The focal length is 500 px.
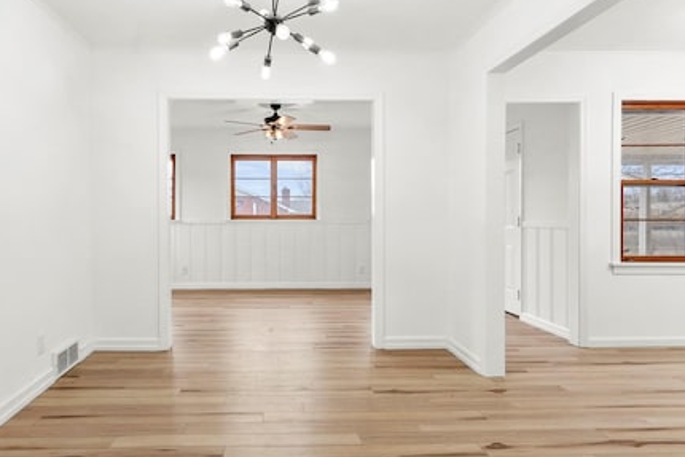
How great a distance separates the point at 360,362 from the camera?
4002mm

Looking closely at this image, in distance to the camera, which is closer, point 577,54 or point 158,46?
point 158,46

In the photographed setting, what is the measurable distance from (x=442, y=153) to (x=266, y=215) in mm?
4102

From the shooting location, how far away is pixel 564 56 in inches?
182

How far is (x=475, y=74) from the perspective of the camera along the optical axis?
386 centimetres

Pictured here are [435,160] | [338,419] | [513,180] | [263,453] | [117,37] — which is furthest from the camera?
[513,180]

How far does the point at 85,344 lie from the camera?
379 centimetres

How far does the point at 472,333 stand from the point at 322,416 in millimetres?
1555

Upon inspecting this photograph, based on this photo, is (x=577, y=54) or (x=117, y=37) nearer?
(x=117, y=37)

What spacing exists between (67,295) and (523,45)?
3.50m

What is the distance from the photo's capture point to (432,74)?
436 cm

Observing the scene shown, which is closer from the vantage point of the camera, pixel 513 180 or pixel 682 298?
pixel 682 298

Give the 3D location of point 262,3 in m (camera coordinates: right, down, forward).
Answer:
(-0.53, -1.47, 3.15)

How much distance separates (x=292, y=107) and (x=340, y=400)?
4.04 meters

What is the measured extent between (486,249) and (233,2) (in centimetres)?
241

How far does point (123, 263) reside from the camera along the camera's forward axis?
13.1 ft

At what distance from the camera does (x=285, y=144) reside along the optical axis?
7.89 m

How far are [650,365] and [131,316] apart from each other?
412 cm

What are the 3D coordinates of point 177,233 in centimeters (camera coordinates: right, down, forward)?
(-255, 7, 741)

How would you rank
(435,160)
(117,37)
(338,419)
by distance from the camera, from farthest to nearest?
(435,160), (117,37), (338,419)

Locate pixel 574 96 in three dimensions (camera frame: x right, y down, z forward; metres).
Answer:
(2.01, -1.18, 4.66)

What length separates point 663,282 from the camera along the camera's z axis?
4.81m

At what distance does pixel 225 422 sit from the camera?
274 centimetres
